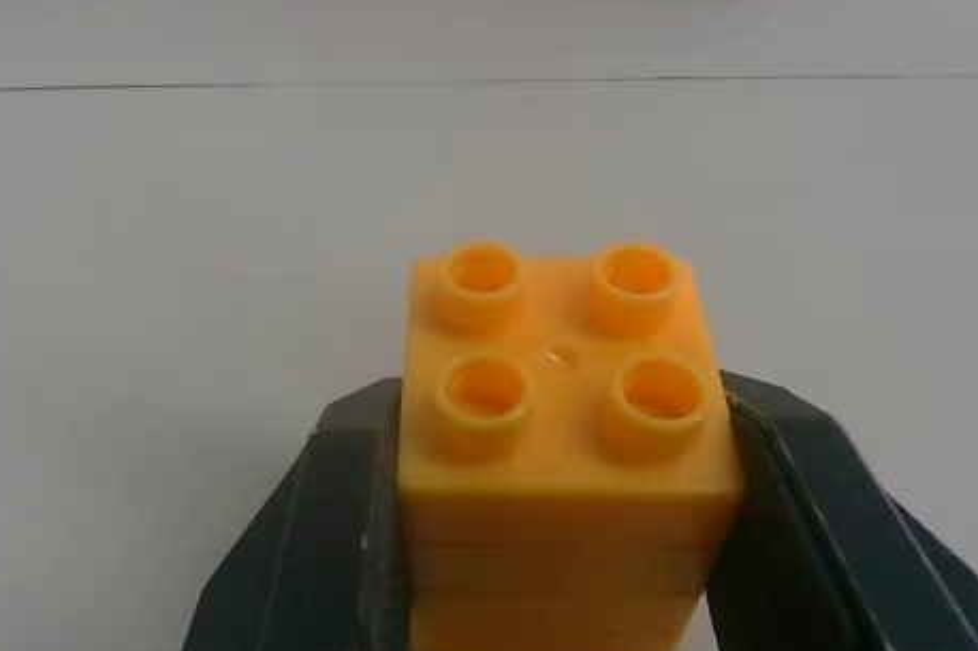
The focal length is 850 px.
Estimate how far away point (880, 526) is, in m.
0.063
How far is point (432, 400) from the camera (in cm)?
7.9
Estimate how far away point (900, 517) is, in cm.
6.4
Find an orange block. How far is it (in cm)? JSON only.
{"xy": [562, 466], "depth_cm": 7.4}
